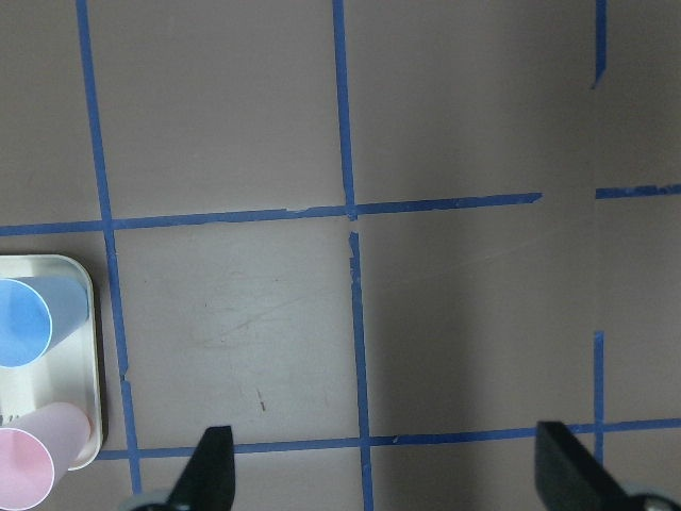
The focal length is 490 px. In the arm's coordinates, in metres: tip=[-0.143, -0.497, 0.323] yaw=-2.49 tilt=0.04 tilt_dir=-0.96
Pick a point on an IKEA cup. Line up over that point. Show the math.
IKEA cup: at (27, 318)
Going straight down, the gripper lands at: (358, 289)
Gap right in the picture ~ -0.316 m
Gap up in the picture ~ -0.017 m
Picture right, in the arm's axes = (cos(yaw), sin(yaw)) = (cos(-2.49), sin(-2.49)) = (-0.795, -0.606)
Picture up, in the arm's axes = (-sin(yaw), cos(yaw)) = (0.606, -0.795)
Move = gap right * picture right + gap up * picture up = -0.316 * (-0.795, -0.606) + (-0.017) * (0.606, -0.795) = (0.241, 0.205) m
New position = tip + move = (-0.143, -0.497) + (0.241, 0.205) = (0.098, -0.292) m
Distance to move = sqrt(0.241**2 + 0.205**2) = 0.316 m
Lined up before moving (within 0.02 m)? 0.316 >= 0.02, so no
